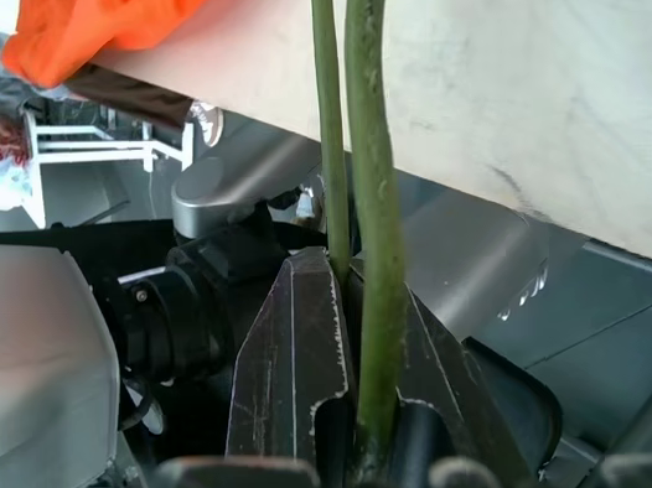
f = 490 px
the point at [81, 41] depth: 305 mm
distance camera to the point at [366, 61]: 60 mm
the point at [436, 344] range from camera: 68 mm
spatial distance the point at [366, 61] to the point at [29, 1]: 399 mm
